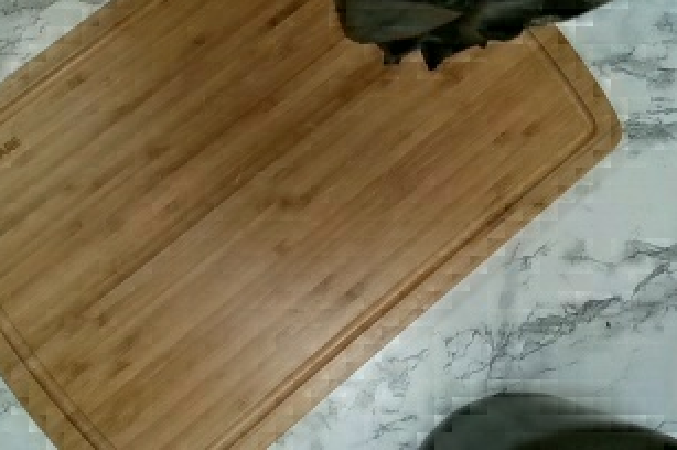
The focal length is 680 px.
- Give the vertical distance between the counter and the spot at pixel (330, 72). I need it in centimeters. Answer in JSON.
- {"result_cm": 1.8}
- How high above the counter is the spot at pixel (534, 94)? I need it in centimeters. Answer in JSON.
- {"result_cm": 1.7}
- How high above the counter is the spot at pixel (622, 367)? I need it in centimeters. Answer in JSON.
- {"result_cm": 0.0}
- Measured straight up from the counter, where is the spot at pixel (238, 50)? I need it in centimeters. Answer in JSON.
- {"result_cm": 1.7}
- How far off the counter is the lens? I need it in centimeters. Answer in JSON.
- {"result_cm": 44.9}
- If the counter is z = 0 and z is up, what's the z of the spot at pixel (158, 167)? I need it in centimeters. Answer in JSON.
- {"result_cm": 1.5}
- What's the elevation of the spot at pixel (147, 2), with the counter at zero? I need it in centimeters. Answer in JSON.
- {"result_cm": 1.6}
